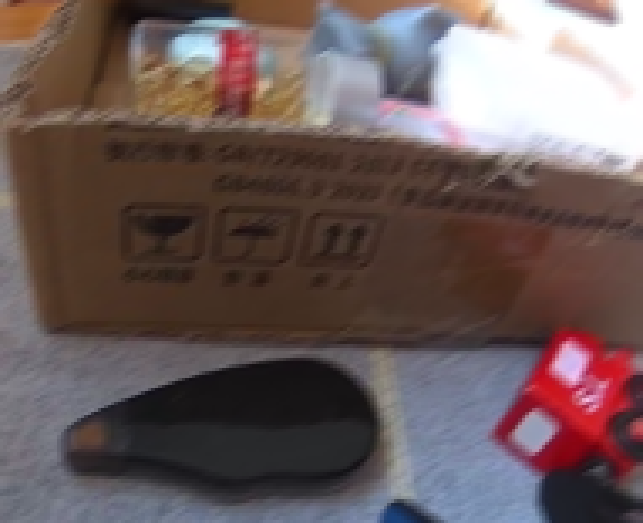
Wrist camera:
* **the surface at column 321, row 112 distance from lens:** 0.22 m
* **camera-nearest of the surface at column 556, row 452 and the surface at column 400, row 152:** the surface at column 400, row 152
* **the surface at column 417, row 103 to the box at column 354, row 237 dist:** 0.15 m
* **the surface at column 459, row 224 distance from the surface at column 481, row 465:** 0.08 m
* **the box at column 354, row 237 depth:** 0.17 m
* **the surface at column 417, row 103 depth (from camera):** 0.30 m
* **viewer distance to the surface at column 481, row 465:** 0.18 m
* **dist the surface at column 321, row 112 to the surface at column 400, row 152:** 0.08 m
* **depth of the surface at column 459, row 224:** 0.17 m
